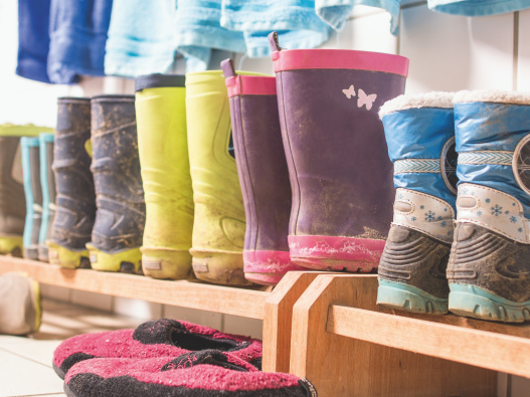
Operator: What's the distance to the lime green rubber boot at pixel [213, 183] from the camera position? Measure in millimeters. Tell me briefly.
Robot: About 908 millimetres.
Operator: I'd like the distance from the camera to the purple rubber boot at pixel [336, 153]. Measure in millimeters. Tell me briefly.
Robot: Roughly 780 millimetres from the viewpoint.
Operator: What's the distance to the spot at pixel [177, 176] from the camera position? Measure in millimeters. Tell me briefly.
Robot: I'd estimate 974 millimetres.
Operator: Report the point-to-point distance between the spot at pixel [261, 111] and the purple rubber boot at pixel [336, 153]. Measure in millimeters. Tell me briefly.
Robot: approx 93 millimetres
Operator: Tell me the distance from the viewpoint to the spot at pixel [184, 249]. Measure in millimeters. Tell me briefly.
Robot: About 965 millimetres.
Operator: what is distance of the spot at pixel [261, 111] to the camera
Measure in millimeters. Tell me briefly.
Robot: It's roughly 834 millimetres from the lens.
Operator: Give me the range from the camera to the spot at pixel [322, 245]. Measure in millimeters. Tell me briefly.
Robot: Roughly 785 millimetres from the viewpoint.
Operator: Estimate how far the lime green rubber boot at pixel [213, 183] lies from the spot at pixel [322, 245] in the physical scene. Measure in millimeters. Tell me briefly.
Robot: Estimated: 168 millimetres.
